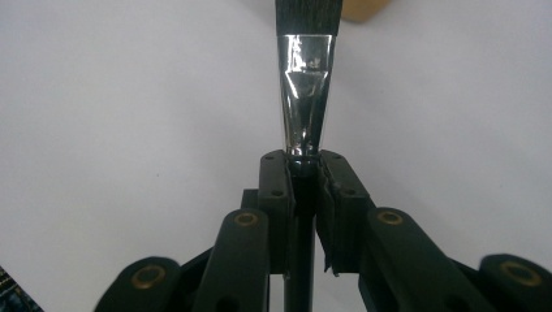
- Of the spot at (116,22) and the flat paintbrush at (306,83), is the latter farther from the camera?
1) No
2) Yes
- 1)
- Tell me how far into the scene the spot at (356,63) sits, measured from the camera.
1) 41cm
2) 19cm
- 2)
- Find the distance between the spot at (242,126) and the camera.
1) 27cm
2) 18cm
- 2)
- What distance separates the spot at (423,105) from the camera?
1) 19cm
2) 35cm
- 1)
- How far back from the lens is the spot at (259,142)?
1) 18cm
2) 6cm
3) 13cm
4) 9cm
- 1)
- Where along the depth axis is the spot at (240,163), counting from the camera?
1) 18cm
2) 12cm
- 1)
- Tell me if the spot at (405,74) is nearer to the camera than 9.3cm.
1) Yes
2) No
- 2)
- Calculate the distance from the flat paintbrush at (306,83) to the spot at (240,163).
1) 11cm
2) 18cm
- 1)
